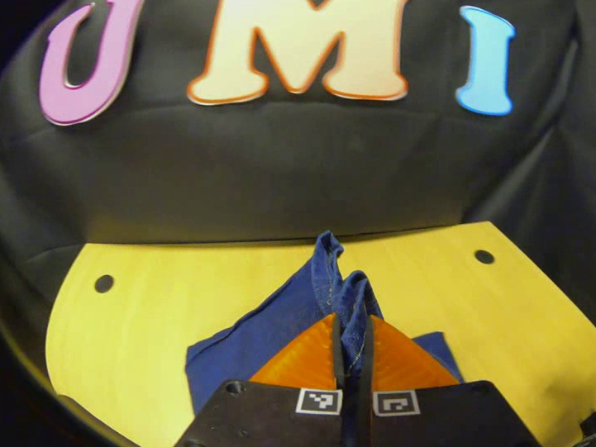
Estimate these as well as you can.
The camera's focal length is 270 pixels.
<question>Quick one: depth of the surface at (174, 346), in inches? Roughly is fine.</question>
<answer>15 in</answer>
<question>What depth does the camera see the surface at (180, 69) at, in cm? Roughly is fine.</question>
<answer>30 cm</answer>
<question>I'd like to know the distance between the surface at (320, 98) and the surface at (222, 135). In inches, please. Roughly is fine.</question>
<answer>6 in</answer>
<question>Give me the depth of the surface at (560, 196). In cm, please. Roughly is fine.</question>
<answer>47 cm</answer>
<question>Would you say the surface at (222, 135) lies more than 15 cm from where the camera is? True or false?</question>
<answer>True</answer>
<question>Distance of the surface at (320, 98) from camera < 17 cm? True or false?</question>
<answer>False</answer>
